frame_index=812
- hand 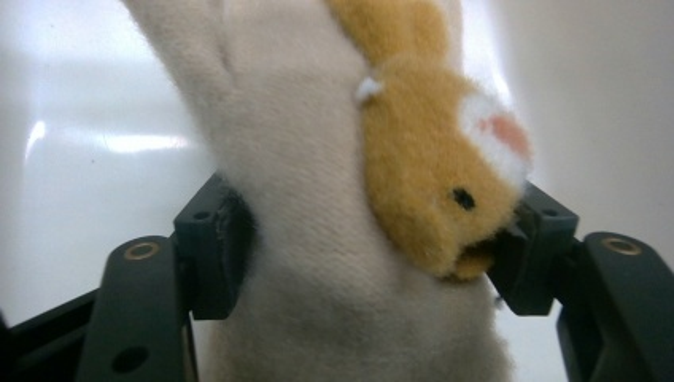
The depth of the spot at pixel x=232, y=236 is 7.8 cm.
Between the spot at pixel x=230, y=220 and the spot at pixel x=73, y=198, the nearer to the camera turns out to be the spot at pixel x=230, y=220.
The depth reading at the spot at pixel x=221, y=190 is 8.4 cm.
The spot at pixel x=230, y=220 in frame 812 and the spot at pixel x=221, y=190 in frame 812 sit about 1.1 cm from each other.
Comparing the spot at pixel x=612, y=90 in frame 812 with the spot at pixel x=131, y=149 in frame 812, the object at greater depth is the spot at pixel x=612, y=90 in frame 812.
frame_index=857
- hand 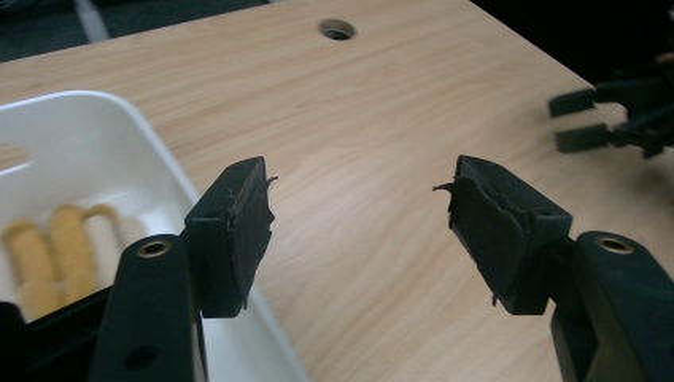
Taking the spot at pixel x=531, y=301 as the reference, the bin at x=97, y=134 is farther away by 15.9 cm.
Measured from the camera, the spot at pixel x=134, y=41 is 38.4 cm away.
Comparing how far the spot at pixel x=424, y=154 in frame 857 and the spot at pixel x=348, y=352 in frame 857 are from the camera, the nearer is the spot at pixel x=348, y=352 in frame 857.
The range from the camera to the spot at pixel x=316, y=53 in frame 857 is 42.2 cm.
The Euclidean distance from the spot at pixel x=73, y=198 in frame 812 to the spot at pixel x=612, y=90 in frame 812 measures 23.7 cm.
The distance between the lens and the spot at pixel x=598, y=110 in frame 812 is 16.8 cm.
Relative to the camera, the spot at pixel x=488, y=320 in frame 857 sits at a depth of 25.9 cm.
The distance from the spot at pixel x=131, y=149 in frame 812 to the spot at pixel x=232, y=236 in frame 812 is 6.1 cm.
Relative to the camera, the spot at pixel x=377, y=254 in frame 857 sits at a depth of 27.8 cm.
